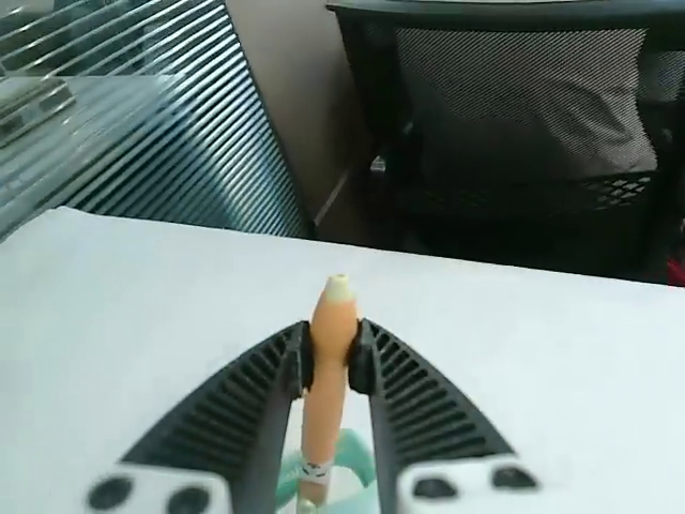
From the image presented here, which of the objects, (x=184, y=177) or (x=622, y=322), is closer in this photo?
(x=622, y=322)

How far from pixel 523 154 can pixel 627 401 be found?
457 mm

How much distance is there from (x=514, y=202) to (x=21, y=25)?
0.762m

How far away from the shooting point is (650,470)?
33.7 centimetres

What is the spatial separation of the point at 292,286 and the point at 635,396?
32.4 centimetres

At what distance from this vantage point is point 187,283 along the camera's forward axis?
543mm

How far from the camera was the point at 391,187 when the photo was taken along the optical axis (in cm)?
81.4

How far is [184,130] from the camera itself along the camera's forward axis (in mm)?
967

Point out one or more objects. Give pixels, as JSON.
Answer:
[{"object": "orange pen", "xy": [328, 386]}]

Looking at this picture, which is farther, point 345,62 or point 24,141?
point 345,62

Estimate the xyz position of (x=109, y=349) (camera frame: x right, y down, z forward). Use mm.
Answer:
(-247, 94, 492)

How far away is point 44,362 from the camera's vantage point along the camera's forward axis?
1.612ft

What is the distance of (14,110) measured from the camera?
684 millimetres

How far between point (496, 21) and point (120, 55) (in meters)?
0.631

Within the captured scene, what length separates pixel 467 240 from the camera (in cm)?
78.6

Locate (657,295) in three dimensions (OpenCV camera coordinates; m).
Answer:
(0.275, 0.034, 0.437)

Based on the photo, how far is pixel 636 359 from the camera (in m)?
0.398

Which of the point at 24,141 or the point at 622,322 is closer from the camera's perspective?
the point at 622,322
